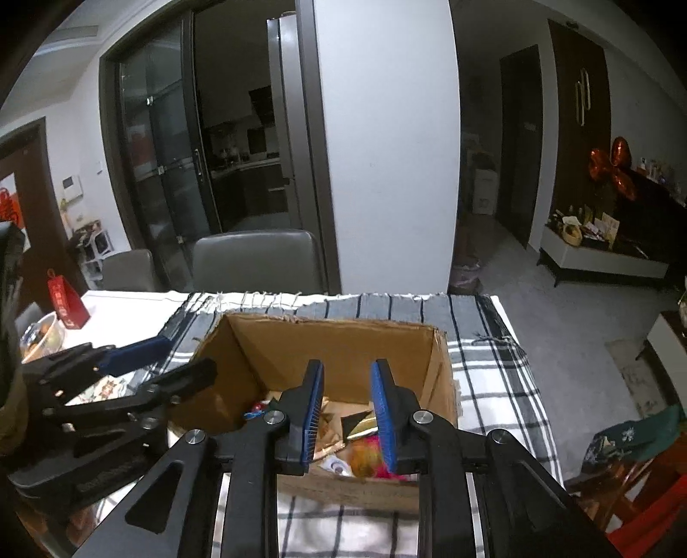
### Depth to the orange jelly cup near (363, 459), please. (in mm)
250

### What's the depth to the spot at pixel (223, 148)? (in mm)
3021

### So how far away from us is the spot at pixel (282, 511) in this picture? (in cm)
21.7

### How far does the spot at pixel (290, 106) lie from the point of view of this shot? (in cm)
106.3

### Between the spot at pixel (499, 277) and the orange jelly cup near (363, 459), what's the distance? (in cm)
198.2

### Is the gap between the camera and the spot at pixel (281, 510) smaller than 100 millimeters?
nope

